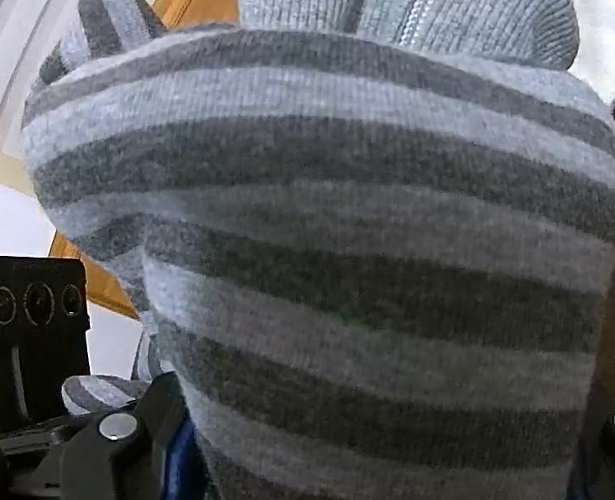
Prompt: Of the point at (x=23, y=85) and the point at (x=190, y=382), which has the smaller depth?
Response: That's the point at (x=190, y=382).

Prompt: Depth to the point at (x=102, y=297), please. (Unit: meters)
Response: The point at (x=102, y=297) sits about 1.190 m away.

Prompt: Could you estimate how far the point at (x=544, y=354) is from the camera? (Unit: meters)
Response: It's roughly 0.068 m from the lens.

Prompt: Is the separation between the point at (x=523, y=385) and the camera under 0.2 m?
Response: Yes.

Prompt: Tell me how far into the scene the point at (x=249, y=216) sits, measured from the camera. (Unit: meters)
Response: The depth is 0.064 m.

